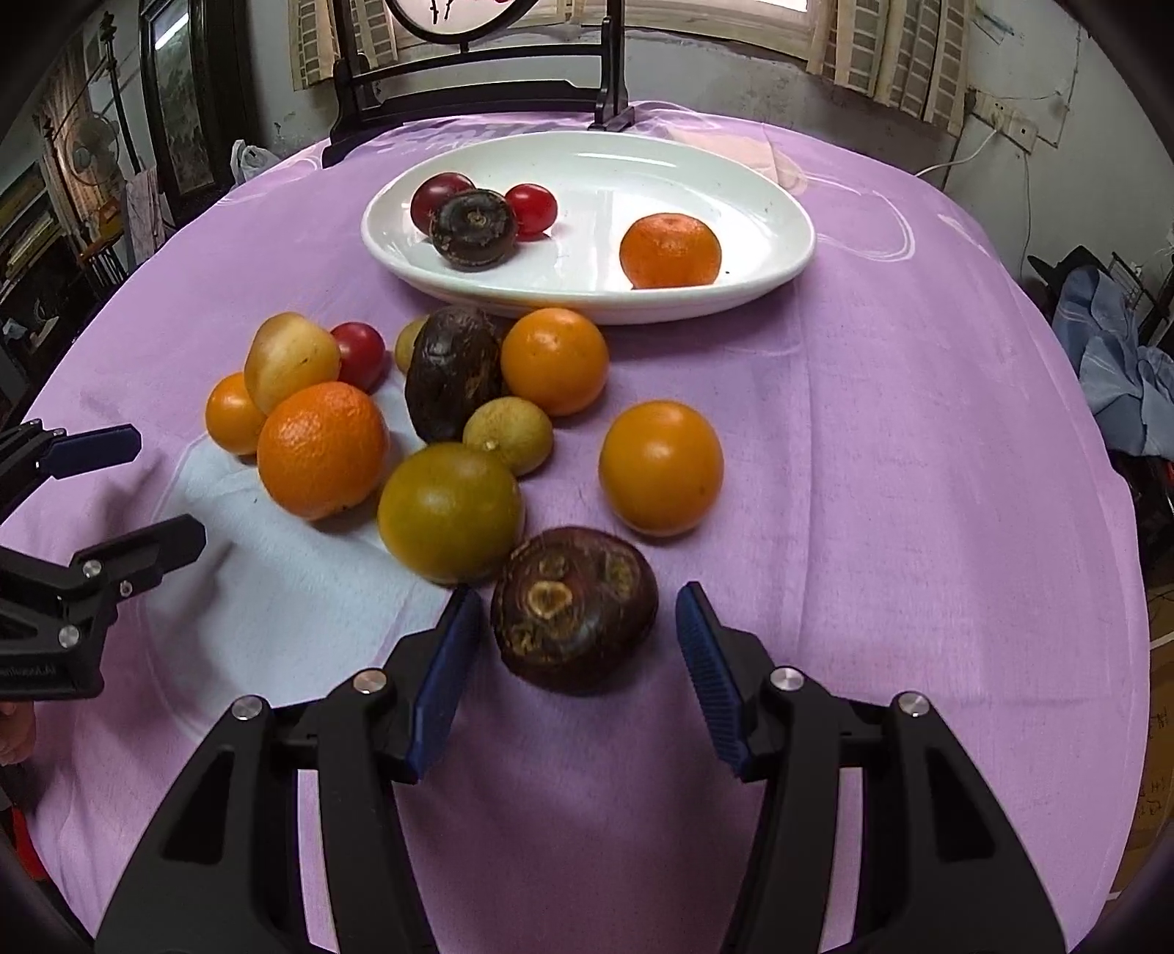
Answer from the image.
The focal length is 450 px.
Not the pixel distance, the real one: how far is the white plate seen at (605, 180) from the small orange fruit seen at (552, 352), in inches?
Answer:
8.7in
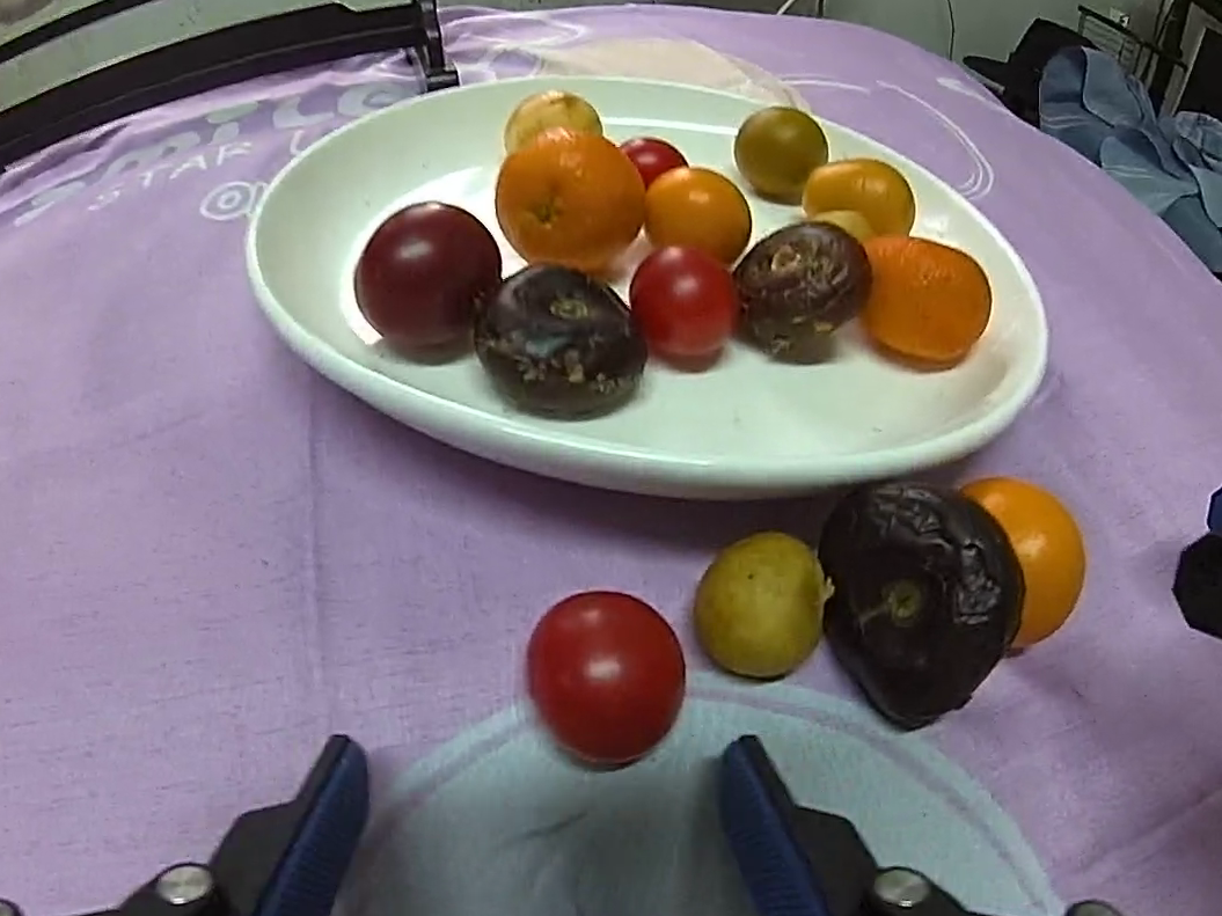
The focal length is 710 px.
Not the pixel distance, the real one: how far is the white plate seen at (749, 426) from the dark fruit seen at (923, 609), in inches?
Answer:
2.8in
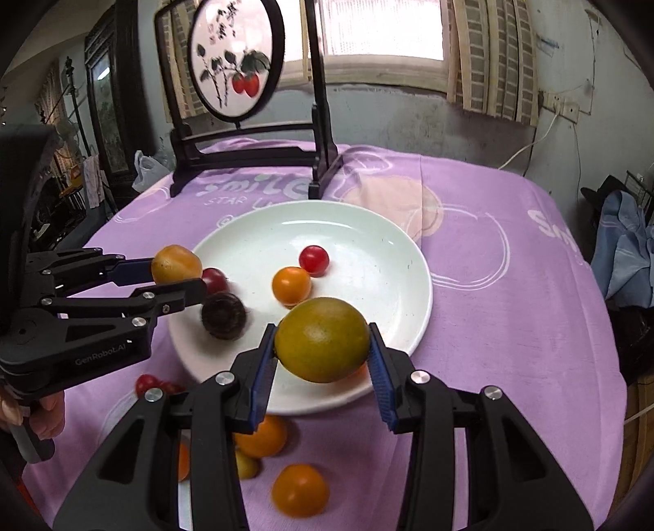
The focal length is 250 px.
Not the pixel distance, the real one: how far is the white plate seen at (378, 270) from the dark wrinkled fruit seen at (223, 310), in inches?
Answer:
6.2in
